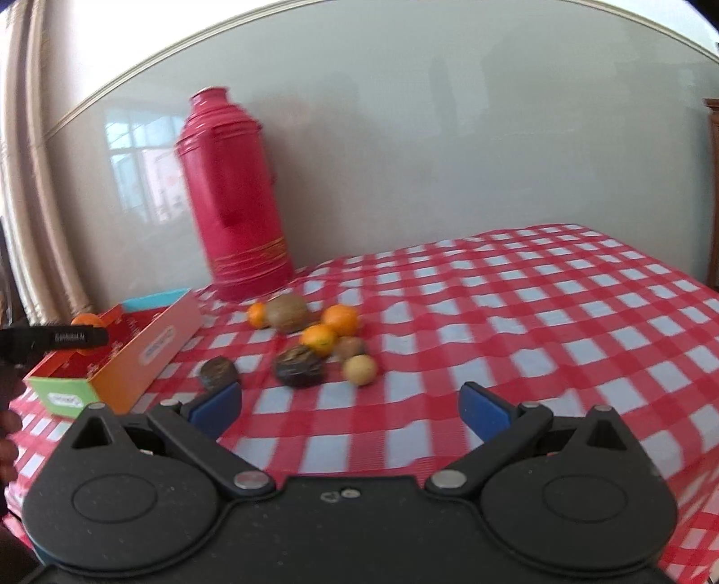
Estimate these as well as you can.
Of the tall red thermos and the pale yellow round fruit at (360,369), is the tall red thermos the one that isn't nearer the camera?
yes
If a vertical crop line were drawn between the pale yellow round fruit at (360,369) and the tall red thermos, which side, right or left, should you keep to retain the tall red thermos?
left
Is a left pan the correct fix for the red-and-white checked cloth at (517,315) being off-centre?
no
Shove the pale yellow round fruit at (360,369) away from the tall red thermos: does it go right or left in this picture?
right
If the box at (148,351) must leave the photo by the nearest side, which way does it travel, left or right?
left
